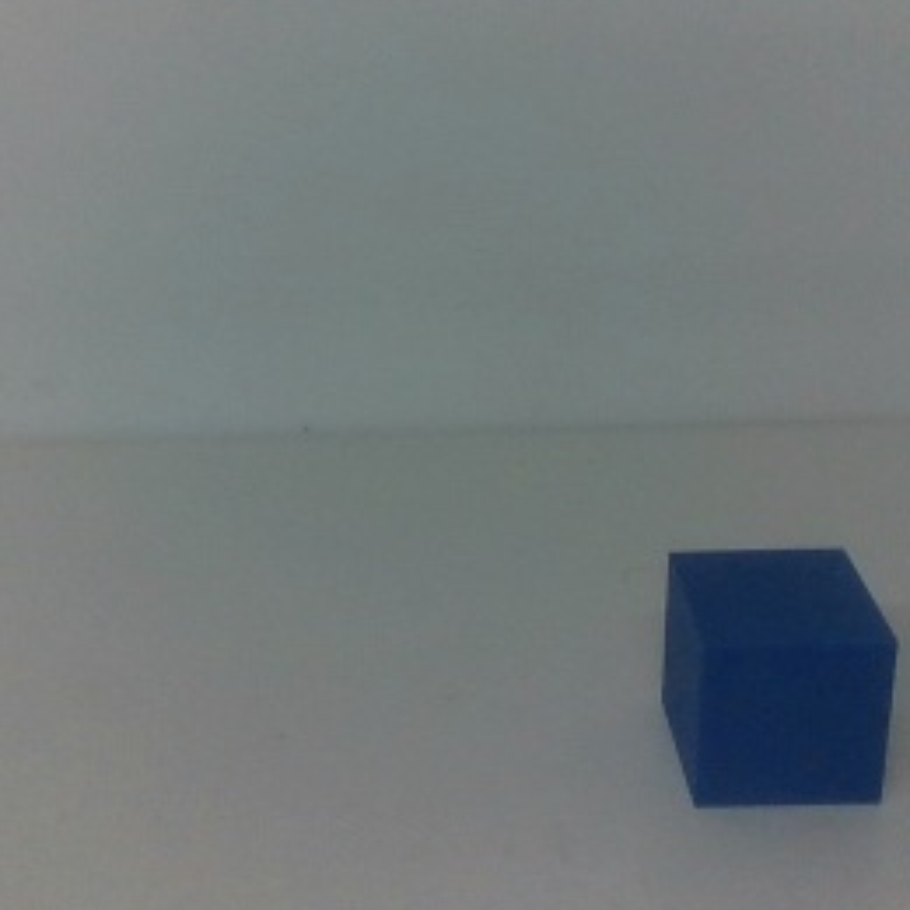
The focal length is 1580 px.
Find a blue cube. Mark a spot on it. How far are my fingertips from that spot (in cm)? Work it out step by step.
Where the fingertips would meet: pixel (443, 767), depth: about 11.9 cm
Blue cube: pixel (782, 670), depth: about 41.2 cm
Forward = object depth - fingertip depth = 41.2 - 11.9 = 29.3 cm
Right of the fingertips: about 9.8 cm
Down from the fingertips: about 5.1 cm
Straight-line distance = sqrt(forward^2 + right^2 + down^2) = sqrt(29.3^2 + 9.8^2 + 5.1^2) = 31.3 cm
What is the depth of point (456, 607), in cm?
52.9
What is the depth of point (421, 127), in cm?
61.1
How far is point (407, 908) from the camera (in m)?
0.40
